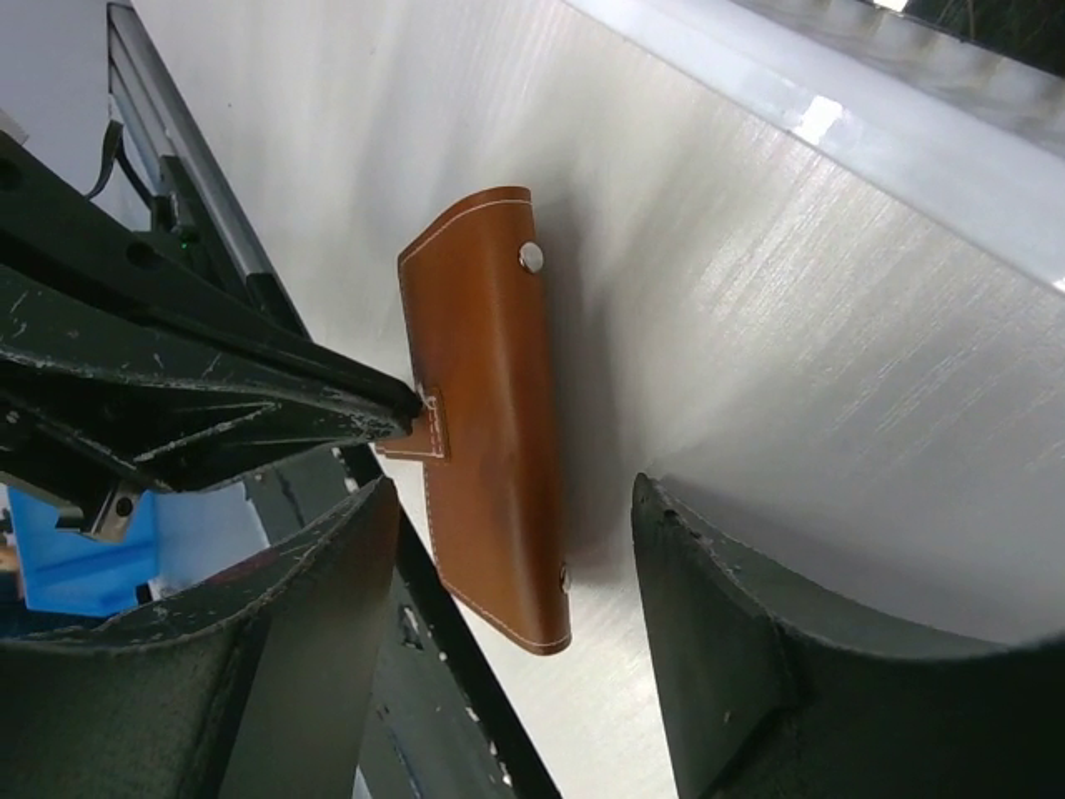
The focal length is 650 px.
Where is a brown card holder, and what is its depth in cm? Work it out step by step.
Location: (471, 282)
Edge pixels: (447, 212), (483, 616)
Size in pixels = √((483 - 447)² + (616 - 212)²) = 406 px
True size ≈ 10.6 cm
Distance from the camera = focal length × true size / size in pixels = 650 × 10.6 / 406 = 17.0 cm
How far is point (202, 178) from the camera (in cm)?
39.1
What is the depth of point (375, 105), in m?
0.222
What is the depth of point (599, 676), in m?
0.174
